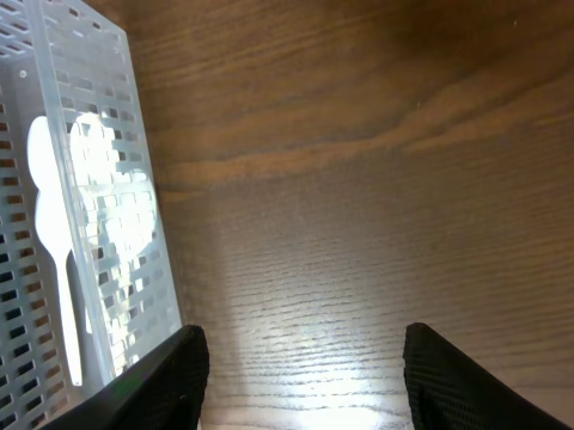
To centre the perforated container at pixel [24, 59] in the frame, would a right or left pan of the camera help?
=> Left.
Using clock directions with 12 straight ahead, is the perforated container at pixel [24, 59] nearer 3 o'clock or 9 o'clock for someone behind the camera facing the same way?
=> 9 o'clock.
